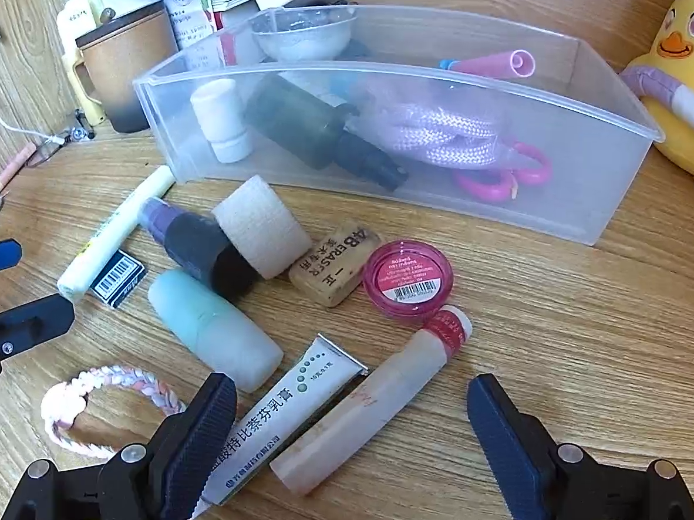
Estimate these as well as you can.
[request] If the image were flipped so that up becomes down, which side of the mint tube at [214, 330] would the eraser be on, right or left?
(1) right
(2) left
[reply] 1
[request] Which object has less sideways clearance from the picture's right border, the eraser or the mint tube at [214, 330]?
(1) the eraser
(2) the mint tube
[reply] 1
[request] Viewing this photo the right way up, on which side of the white roll does the pink jar appear: left or right?
(1) left
(2) right
[reply] 2
[request] Scanning the photo from top to bottom, do you reach the white roll before the mint tube at [214, 330]?
(1) yes
(2) no
[reply] 1
[request] If the pink jar and the ointment tube at [281, 421] swapped places, would the pink jar end up farther right in the picture?
(1) yes
(2) no
[reply] 2
